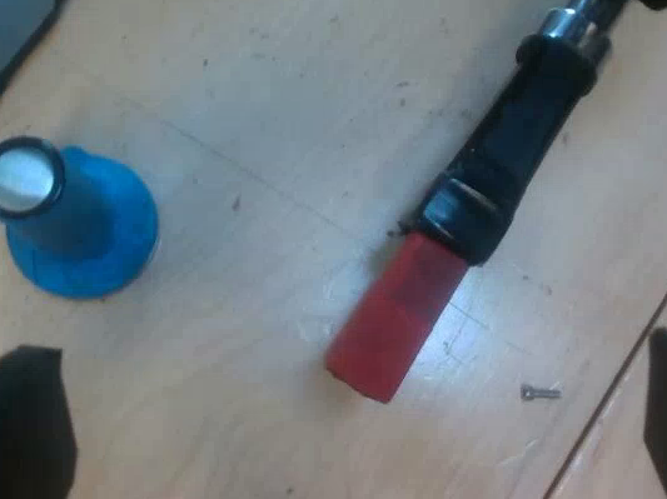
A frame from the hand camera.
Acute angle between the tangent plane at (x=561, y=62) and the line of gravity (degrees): 65
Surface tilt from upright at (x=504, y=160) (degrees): 88
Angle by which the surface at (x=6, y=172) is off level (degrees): 0
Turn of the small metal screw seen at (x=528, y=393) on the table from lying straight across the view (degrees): 0
